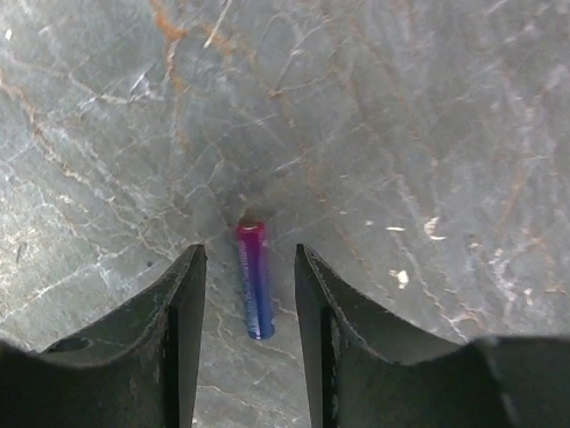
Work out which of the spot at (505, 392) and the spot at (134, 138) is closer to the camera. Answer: The spot at (505, 392)
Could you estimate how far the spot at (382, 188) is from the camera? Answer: Around 18.2 centimetres
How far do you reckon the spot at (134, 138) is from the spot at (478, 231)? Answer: Around 15.1 centimetres
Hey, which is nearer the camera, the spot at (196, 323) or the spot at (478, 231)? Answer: The spot at (196, 323)
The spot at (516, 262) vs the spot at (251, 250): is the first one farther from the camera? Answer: Yes
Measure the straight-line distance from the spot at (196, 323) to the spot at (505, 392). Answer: Around 10.1 centimetres
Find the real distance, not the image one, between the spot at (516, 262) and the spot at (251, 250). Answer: Around 13.5 centimetres
